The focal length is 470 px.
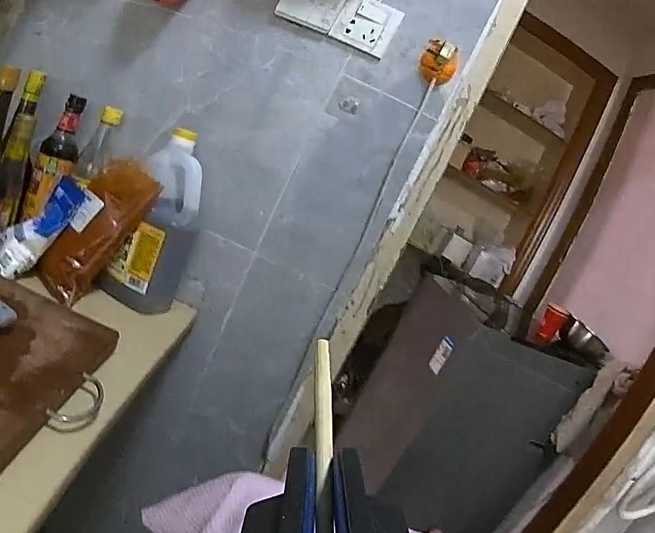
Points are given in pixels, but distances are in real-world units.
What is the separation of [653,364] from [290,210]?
85.4 cm

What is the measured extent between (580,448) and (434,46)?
107.6cm

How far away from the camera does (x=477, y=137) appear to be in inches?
77.29

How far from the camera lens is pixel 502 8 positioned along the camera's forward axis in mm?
618

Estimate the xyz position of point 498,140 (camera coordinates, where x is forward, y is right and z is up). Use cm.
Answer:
(197.1, 77.1, 59.5)

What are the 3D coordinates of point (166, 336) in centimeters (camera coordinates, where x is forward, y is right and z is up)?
(58.2, -21.2, -8.8)

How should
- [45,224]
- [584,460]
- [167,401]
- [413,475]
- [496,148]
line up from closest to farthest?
[45,224], [167,401], [584,460], [413,475], [496,148]

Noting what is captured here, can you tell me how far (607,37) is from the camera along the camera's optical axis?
1.681 metres

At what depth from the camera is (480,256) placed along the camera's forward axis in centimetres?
191.0

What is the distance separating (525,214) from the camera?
6.504 ft

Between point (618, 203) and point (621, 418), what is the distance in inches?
38.49

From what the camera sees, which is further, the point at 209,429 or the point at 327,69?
the point at 209,429

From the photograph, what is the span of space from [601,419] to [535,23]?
5.379ft

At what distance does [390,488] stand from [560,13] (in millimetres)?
2042

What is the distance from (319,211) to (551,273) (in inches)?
57.44

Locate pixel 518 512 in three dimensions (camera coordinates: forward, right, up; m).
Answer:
(1.212, 0.606, -0.741)

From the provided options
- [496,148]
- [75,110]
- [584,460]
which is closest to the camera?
[75,110]

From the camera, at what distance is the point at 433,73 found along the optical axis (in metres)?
0.624

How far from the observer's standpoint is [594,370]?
1165 mm

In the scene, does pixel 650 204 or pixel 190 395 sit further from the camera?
pixel 650 204

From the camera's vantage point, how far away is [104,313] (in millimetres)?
558

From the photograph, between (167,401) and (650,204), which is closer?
(167,401)

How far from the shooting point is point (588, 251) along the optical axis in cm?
159.7
